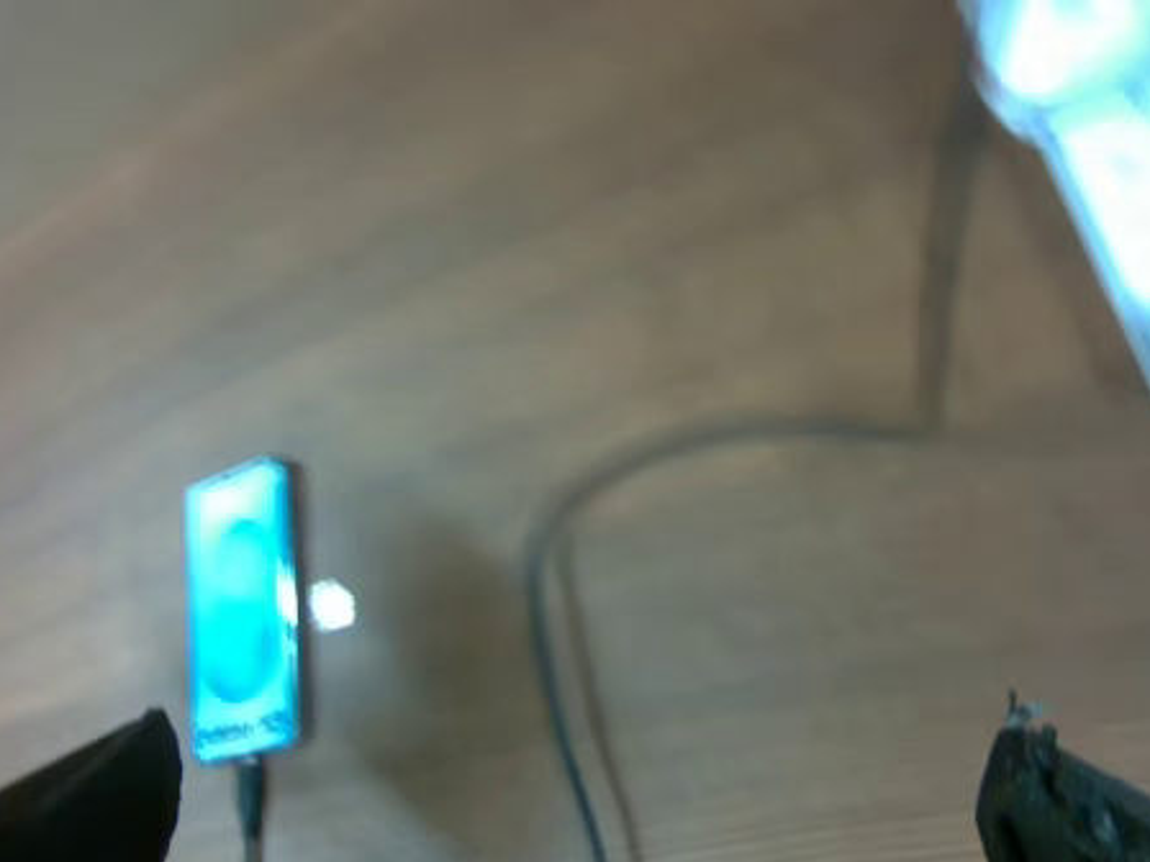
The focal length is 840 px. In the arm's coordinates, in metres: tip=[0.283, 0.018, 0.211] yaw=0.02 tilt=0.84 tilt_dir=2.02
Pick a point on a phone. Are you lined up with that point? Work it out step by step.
Phone: at (240, 504)
Spot straight below the gripper: (855, 746)
Error right in the picture ≈ -0.301 m
Error up in the picture ≈ 0.117 m
Picture right, in the arm's axes = (cos(yaw), sin(yaw)) = (cos(0.02), sin(0.02)) = (1.000, 0.020)
Picture up, in the arm's axes = (-sin(yaw), cos(yaw)) = (-0.020, 1.000)
Move = error right × picture right + error up × picture up = -0.301 × (1.000, 0.020) + 0.117 × (-0.020, 1.000) = (-0.303, 0.111) m
New position = tip + move = (0.283, 0.018) + (-0.303, 0.111) = (-0.020, 0.129) m
Distance to move = √((-0.303)² + 0.111²) = 0.323 m
Lined up (within 0.02 m)? 0.323 ≥ 0.02, so no
